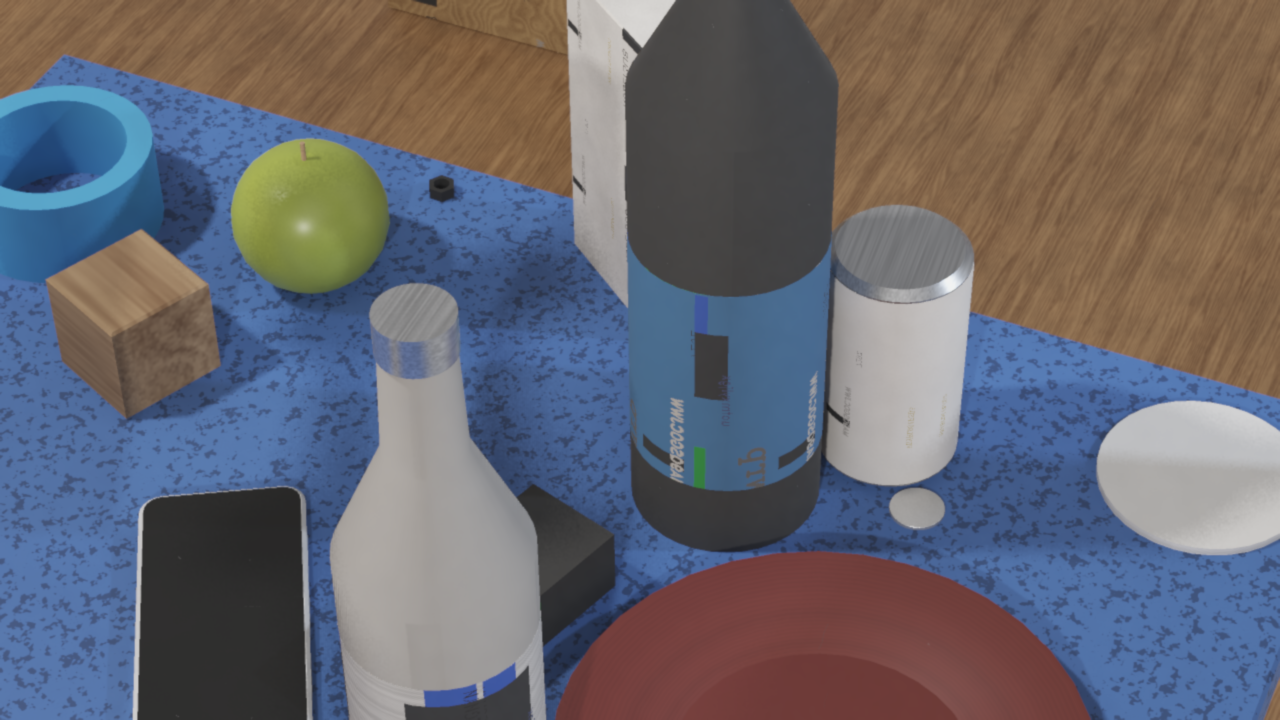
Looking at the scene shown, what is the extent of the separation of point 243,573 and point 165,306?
144 millimetres

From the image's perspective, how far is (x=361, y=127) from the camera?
284.4 centimetres

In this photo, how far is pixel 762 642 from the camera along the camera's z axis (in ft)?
4.066

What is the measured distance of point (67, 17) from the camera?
298.7cm

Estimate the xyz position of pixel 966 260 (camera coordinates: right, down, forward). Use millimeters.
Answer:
(144, -44, 1252)

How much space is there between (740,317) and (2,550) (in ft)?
1.196

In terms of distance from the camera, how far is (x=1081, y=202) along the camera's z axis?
9.013 feet

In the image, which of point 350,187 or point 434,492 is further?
point 350,187

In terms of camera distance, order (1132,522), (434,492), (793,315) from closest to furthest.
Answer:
(434,492), (793,315), (1132,522)

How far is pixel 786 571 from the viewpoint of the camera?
1.258m

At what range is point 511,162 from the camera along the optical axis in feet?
9.188

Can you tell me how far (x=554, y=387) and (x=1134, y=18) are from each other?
1.734m

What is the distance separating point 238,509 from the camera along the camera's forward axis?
1.300 metres

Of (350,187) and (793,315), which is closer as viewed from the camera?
(793,315)

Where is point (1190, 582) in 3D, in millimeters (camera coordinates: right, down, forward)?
(248, 100, 1272)

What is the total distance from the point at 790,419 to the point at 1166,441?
0.666 feet

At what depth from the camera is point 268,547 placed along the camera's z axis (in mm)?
1282

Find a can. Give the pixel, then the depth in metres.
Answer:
[895, 344], 1.253 metres
